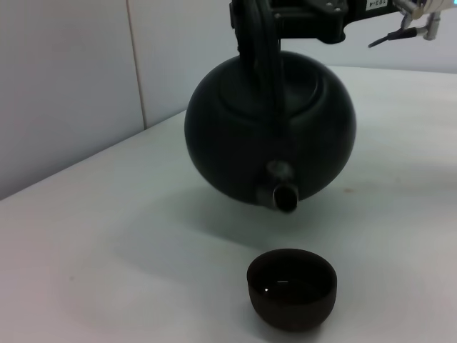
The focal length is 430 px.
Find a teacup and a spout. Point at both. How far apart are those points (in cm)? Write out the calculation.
Teacup: at (292, 286), depth ~ 27.1 cm
Spout: at (285, 196), depth ~ 26.1 cm
Gap across the image ~ 5.6 cm
Depth gap = 27.1 - 26.1 = 1.0 cm
Straight-line distance = sqrt(gap across the image**2 + depth gap**2) = sqrt(5.6**2 + 1.0**2) = 5.7 cm
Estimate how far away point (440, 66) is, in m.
0.723
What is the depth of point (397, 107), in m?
0.583
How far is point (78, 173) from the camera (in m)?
0.461
